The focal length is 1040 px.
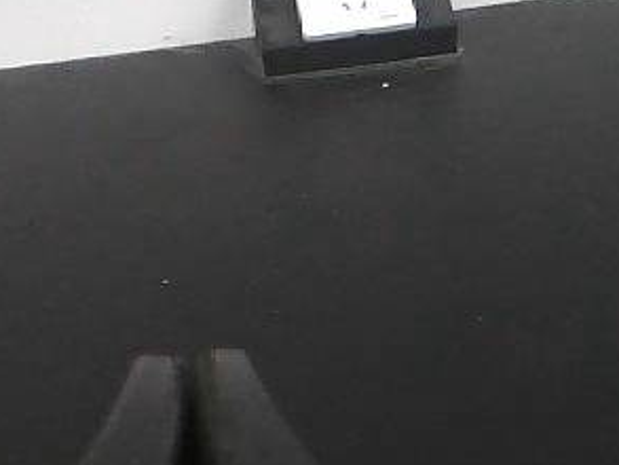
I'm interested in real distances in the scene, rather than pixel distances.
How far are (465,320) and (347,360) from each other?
64 mm

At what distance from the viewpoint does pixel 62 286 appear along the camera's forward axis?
56.2cm

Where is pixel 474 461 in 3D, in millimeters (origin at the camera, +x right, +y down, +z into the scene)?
(65, 92, 439)

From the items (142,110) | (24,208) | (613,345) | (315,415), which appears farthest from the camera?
(142,110)

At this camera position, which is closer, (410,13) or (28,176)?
(28,176)

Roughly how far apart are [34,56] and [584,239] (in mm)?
482

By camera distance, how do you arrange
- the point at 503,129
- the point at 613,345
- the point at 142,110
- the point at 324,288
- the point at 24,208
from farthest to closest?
the point at 142,110, the point at 503,129, the point at 24,208, the point at 324,288, the point at 613,345

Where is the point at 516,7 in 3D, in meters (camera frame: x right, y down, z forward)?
(0.168, -0.185, 0.868)

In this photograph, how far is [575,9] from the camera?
85.1 cm

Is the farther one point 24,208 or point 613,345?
point 24,208

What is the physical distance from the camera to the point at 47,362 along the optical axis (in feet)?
1.659

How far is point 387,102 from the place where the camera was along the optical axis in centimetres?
73.0

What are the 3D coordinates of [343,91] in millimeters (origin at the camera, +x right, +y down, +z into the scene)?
(24, -101, 753)

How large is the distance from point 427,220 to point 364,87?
186 mm

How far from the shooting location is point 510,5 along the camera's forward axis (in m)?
0.874

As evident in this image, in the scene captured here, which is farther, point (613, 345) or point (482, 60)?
point (482, 60)

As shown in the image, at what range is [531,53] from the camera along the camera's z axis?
783 mm

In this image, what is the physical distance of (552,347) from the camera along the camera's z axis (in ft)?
1.633

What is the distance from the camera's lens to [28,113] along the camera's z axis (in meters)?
0.757

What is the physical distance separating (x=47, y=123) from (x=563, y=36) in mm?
392

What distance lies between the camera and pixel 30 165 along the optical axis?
2.252 feet

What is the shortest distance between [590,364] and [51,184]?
1.148 ft

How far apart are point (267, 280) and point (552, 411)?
6.44 inches
